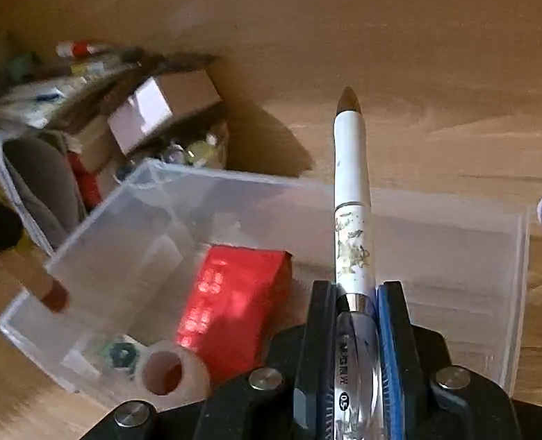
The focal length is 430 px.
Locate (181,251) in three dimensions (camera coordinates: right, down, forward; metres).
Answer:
(-0.071, 0.025, 0.333)

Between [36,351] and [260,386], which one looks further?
[36,351]

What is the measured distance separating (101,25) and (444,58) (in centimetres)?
32.8

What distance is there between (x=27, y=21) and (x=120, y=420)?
20.39 inches

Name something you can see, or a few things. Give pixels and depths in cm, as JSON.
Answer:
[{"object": "white patterned pen", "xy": [352, 209], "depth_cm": 12.9}]

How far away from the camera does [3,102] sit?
0.357m

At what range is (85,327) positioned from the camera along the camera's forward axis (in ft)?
0.872

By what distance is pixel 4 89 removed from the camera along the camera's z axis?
43.5cm

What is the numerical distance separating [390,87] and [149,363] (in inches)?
9.94

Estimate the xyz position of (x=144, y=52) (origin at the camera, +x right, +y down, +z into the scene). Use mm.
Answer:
(-128, -157, 380)

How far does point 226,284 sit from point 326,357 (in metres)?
0.186

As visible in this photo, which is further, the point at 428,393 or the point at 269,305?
the point at 269,305

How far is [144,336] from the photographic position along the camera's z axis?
28.5cm

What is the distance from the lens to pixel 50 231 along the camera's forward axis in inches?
14.02

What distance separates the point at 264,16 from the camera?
309mm

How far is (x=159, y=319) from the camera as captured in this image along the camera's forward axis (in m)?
0.294

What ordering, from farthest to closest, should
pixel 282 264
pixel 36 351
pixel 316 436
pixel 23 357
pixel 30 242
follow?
1. pixel 30 242
2. pixel 23 357
3. pixel 282 264
4. pixel 36 351
5. pixel 316 436

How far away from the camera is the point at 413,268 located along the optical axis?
9.82 inches
